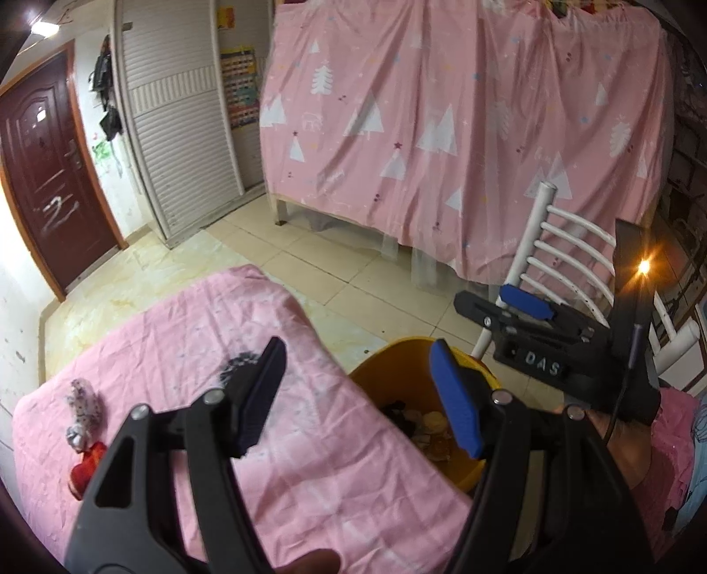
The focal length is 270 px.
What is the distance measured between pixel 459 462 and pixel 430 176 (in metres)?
1.022

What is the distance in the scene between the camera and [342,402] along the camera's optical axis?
21.6 centimetres

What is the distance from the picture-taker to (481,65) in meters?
0.702

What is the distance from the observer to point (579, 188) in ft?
2.419

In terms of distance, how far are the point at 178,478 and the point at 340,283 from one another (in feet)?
4.147

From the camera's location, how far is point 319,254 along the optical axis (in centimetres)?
157.8

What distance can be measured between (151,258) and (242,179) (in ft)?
3.235

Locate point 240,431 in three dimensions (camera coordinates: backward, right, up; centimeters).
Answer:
(-6.4, -3.4, -4.4)

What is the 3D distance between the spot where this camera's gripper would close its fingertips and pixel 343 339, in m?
1.050

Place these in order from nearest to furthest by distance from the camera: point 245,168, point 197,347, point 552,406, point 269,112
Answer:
point 197,347 < point 552,406 < point 269,112 < point 245,168

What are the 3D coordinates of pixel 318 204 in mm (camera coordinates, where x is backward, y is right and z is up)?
(-1459, -214, 414)

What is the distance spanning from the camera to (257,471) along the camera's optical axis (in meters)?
0.161

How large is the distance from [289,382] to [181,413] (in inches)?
6.80

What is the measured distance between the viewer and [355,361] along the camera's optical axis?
1076 millimetres

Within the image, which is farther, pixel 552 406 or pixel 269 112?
pixel 269 112

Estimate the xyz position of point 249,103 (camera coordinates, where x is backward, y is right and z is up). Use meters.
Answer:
(-1.731, -0.869, 1.414)

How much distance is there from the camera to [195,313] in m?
0.289

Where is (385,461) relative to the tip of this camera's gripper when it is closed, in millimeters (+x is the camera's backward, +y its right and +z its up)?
(-46, 22, -107)

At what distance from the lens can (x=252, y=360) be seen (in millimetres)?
247

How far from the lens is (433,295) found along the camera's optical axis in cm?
131.9

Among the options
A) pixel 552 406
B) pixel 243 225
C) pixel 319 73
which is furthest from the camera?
pixel 243 225

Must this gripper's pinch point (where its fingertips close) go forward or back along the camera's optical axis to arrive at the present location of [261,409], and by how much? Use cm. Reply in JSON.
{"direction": "back", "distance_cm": 4.8}

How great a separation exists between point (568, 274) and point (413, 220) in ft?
2.338

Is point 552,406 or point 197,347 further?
point 552,406

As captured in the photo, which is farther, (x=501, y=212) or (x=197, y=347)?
(x=501, y=212)

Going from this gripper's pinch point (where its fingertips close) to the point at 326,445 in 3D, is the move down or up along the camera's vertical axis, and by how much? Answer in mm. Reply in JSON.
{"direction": "down", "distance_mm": 94}

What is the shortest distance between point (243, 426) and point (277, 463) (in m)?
0.143
